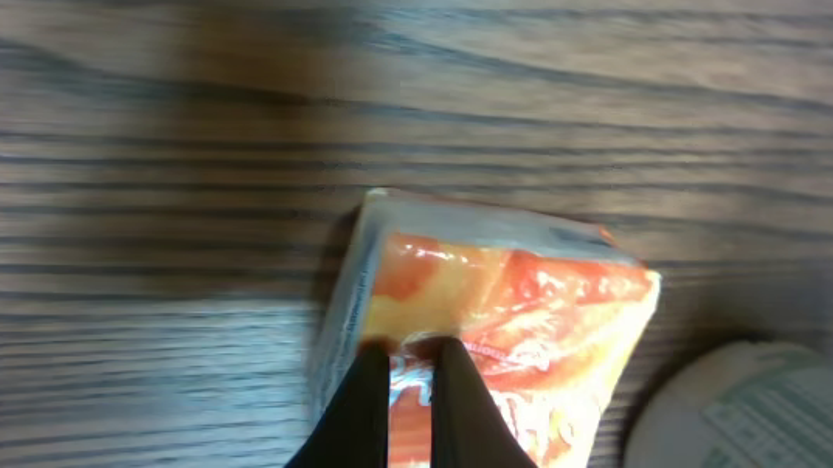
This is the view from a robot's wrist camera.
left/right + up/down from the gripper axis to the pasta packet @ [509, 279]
right by 0.021 meters, then up by 0.015 meters
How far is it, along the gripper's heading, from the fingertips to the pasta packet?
0.007 meters
